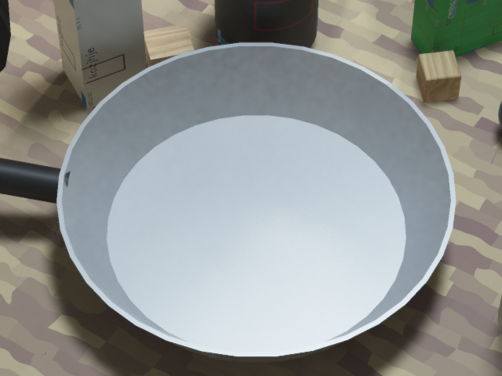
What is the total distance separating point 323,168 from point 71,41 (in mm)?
181

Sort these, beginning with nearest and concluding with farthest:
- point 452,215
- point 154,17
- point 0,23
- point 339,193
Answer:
1. point 0,23
2. point 452,215
3. point 339,193
4. point 154,17

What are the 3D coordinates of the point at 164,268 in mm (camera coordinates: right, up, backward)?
(-53, -49, -1000)

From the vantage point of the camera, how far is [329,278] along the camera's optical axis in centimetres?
99.5

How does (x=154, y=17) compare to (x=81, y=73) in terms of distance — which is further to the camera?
(x=154, y=17)

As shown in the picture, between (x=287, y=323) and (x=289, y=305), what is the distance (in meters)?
0.013

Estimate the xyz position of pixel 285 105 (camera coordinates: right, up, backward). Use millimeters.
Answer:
(22, 54, -1072)

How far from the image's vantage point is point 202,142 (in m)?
1.062

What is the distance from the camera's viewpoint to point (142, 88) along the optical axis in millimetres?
1045

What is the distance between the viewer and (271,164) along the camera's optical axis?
41.34 inches

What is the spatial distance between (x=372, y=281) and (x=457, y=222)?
0.073 m

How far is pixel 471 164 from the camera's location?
1055 millimetres

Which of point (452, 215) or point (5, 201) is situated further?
point (5, 201)

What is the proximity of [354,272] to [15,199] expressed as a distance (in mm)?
221

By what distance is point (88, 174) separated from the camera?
1.015m

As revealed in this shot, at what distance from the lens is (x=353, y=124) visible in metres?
1.057

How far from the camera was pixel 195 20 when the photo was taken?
1.135 metres
